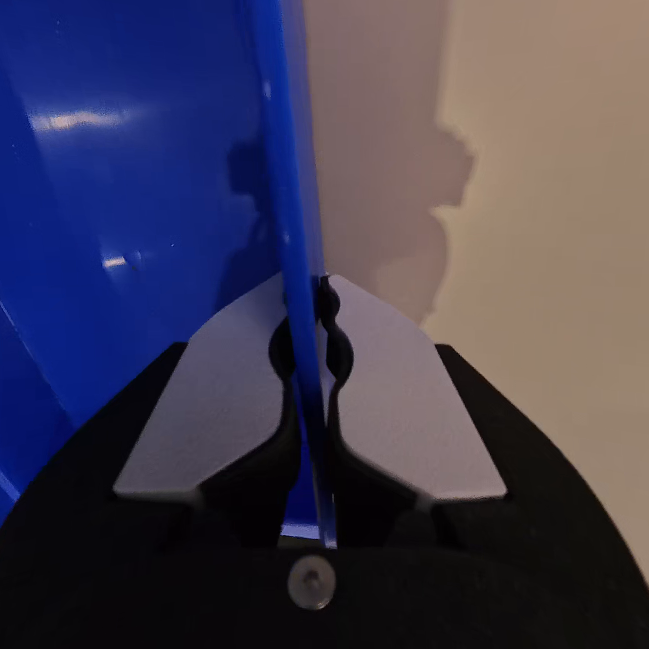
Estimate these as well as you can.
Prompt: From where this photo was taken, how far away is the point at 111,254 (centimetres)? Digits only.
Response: 18.7

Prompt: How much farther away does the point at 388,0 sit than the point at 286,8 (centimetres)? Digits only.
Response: 6.1

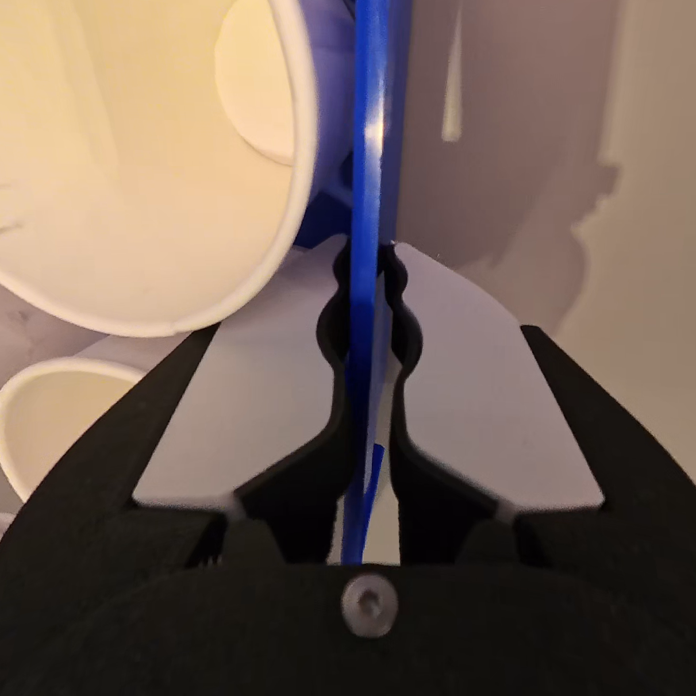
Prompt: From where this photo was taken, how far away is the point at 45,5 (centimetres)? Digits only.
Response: 8.8

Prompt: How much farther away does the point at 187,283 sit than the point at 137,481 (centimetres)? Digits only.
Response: 2.4

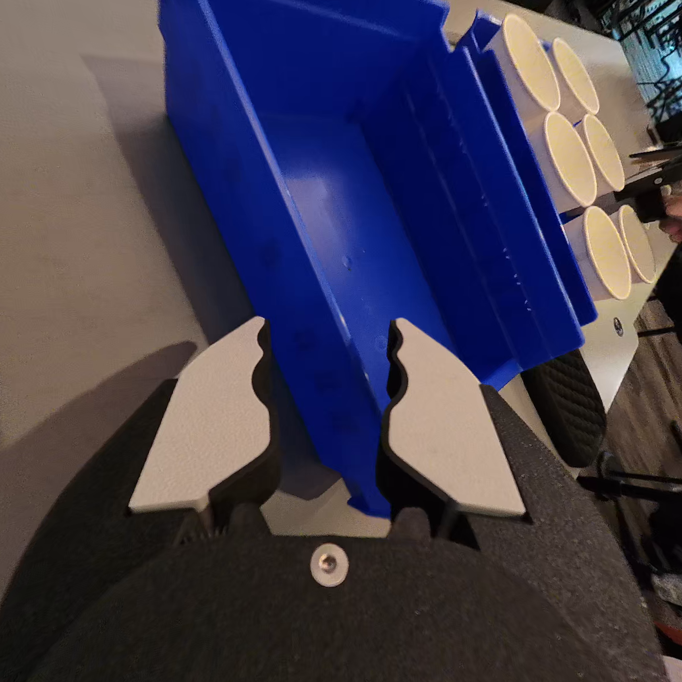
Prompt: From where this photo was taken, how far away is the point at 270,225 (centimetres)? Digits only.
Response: 14.4

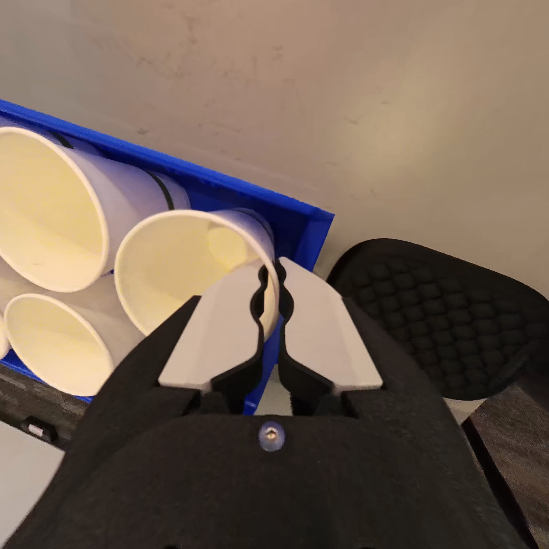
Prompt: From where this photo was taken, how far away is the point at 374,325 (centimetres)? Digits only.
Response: 8.3

